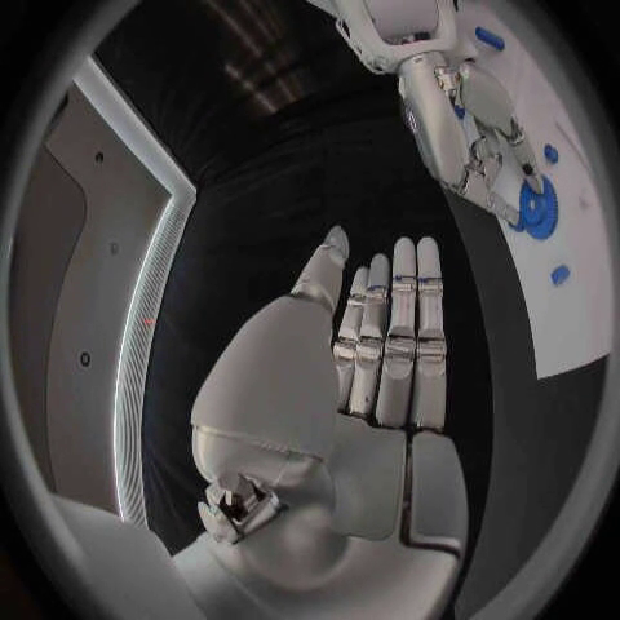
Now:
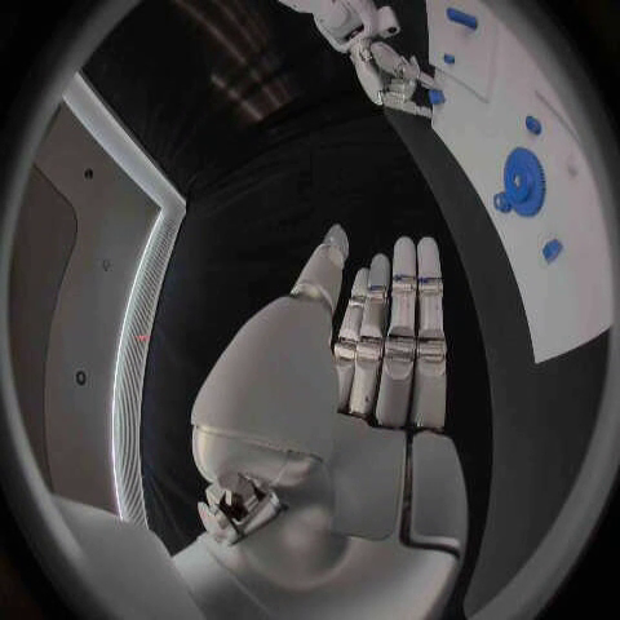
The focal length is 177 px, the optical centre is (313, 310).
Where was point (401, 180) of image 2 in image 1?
[413, 184]
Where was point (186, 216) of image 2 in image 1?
[196, 204]
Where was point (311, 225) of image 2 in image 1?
[322, 222]
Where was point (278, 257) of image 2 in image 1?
[288, 252]
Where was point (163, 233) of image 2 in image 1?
[172, 220]
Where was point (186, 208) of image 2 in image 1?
[196, 196]
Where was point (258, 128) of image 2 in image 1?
[272, 121]
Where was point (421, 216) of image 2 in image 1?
[432, 222]
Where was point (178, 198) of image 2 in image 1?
[189, 185]
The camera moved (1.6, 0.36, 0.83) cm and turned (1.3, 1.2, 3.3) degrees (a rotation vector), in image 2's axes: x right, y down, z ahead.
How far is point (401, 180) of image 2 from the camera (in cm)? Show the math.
Same point in image 1: (413, 184)
Lens distortion: too large to triangulate
Depth by eye ~ 71.3 cm
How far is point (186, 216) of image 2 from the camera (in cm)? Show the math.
Same point in image 1: (196, 204)
Lens distortion: too large to triangulate
Depth by eye ~ 128.1 cm
